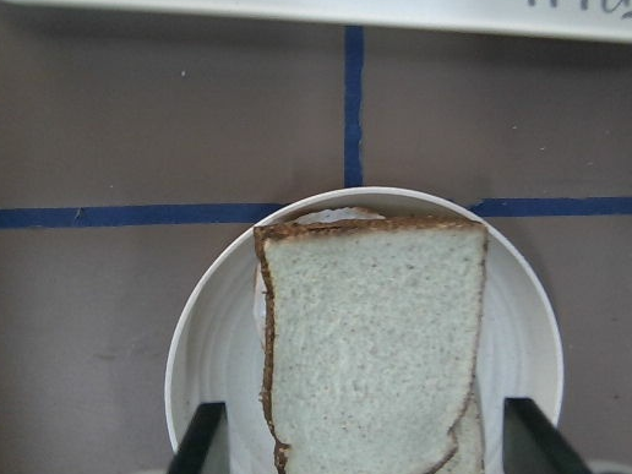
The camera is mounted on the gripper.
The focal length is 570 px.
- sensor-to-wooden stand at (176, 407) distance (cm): Not in frame.
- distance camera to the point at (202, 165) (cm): 29.0
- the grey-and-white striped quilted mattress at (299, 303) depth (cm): Not found.
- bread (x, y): (368, 353)
